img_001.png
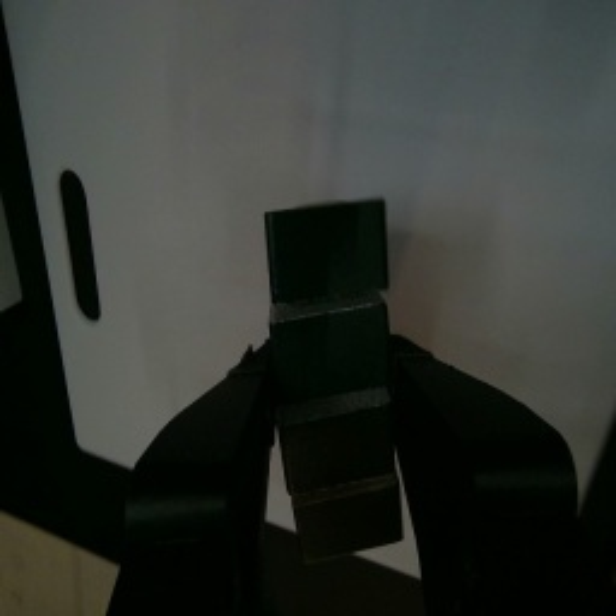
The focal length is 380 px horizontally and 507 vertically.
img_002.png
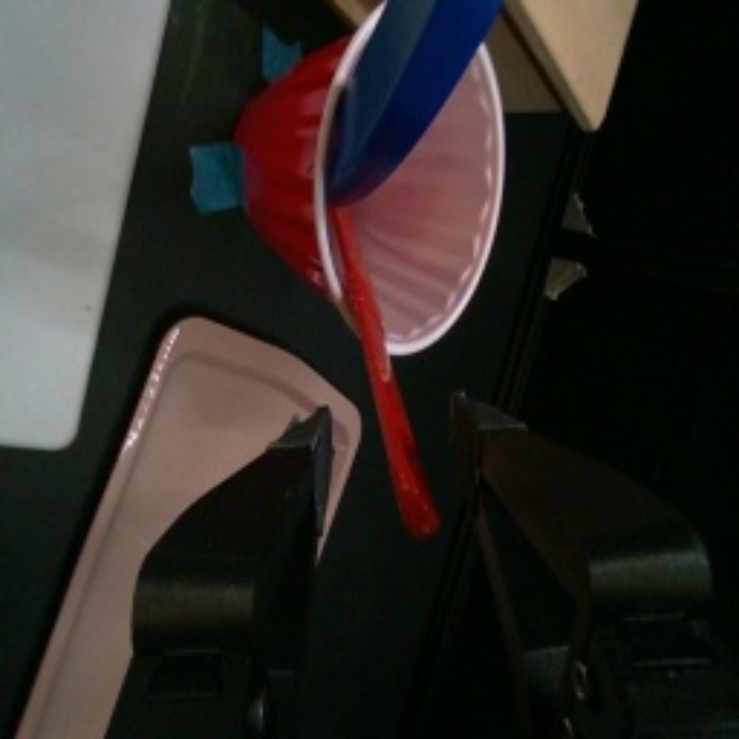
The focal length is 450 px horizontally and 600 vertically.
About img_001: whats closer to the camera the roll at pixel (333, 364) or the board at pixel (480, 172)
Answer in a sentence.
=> Of the roll at pixel (333, 364) and the board at pixel (480, 172), the lower depth value goes to the roll.
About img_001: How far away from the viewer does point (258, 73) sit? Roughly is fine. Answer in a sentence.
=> From the lens, point (258, 73) is about 194 mm away.
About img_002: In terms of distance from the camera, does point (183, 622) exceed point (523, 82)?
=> no
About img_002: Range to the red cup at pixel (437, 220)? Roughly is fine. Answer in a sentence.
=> The distance from the camera to the red cup at pixel (437, 220) is 218 mm.
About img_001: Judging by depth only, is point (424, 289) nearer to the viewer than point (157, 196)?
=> yes
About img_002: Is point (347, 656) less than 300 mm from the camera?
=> no
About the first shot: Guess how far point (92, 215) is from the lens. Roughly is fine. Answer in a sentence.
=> The distance from the camera to point (92, 215) is 252 mm.
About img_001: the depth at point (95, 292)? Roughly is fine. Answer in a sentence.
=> The depth of point (95, 292) is 270 mm.
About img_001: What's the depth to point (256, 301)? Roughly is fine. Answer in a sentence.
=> From where the picture was taken, point (256, 301) is about 231 mm away.
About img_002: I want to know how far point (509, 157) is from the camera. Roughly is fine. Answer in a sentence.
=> Point (509, 157) sits 380 mm from the camera.
